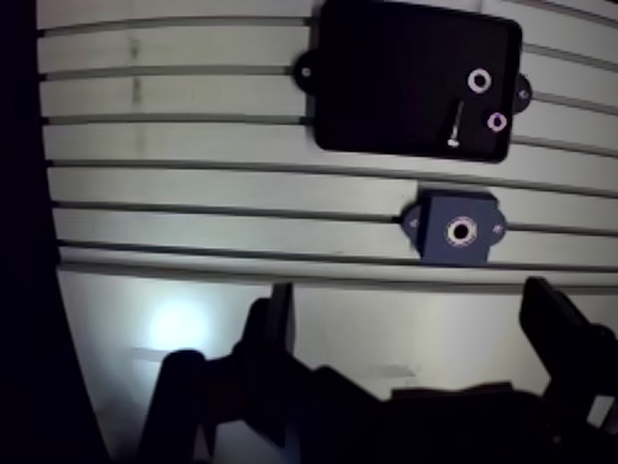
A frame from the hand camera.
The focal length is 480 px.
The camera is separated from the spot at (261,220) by 504 mm.
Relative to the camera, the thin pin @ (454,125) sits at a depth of 444 mm.
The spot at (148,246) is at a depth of 524 mm.
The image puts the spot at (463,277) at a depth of 527 mm.
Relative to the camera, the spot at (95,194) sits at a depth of 496 mm.
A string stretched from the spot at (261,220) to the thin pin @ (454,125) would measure 223 mm.
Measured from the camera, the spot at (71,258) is 529 mm away.
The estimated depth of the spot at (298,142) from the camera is 471 mm.
